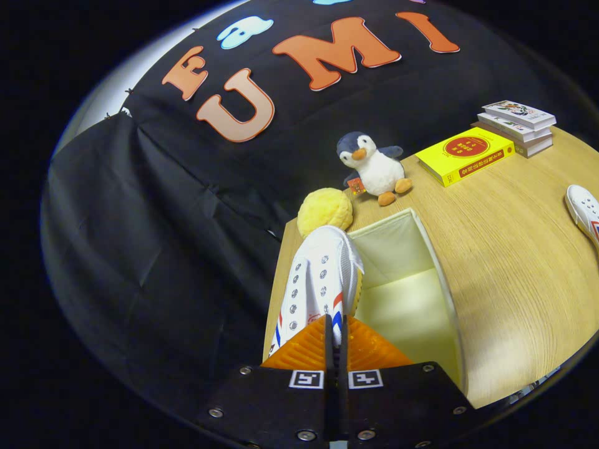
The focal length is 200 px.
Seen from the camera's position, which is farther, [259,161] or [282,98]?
[259,161]

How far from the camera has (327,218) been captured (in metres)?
0.51

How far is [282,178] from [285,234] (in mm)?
304

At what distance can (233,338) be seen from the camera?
76.1cm

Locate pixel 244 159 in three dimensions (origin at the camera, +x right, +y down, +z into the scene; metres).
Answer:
(-0.250, -0.327, 0.844)

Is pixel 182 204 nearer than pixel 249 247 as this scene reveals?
Yes

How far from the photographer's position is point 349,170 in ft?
2.60

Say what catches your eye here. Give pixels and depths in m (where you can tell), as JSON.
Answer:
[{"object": "book", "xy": [465, 154], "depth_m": 0.374}, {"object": "plush penguin", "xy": [374, 167], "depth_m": 0.477}, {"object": "table", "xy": [510, 274]}, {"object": "round ball", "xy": [324, 211], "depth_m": 0.505}, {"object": "open storage box", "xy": [428, 249]}]

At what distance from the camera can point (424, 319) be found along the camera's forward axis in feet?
0.80

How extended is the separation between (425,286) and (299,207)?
0.79m

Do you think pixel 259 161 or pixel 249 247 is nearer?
pixel 259 161

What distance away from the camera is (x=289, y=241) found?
72.3 centimetres

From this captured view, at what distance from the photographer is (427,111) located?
0.52 metres

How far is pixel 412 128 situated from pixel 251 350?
1289 mm

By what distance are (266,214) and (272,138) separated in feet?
1.46

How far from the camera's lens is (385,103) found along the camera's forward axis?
0.55m

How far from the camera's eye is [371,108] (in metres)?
0.58

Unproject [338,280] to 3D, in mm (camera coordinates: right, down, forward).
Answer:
(30, 51, 155)
